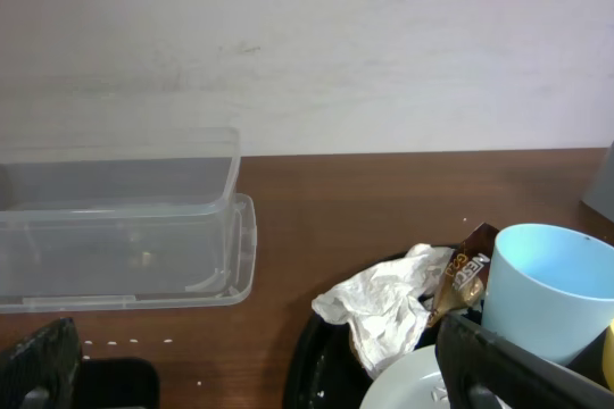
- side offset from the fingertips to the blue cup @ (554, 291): Right: 17 centimeters.
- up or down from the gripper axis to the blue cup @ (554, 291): Down.
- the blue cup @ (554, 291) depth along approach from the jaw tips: 10 centimeters.
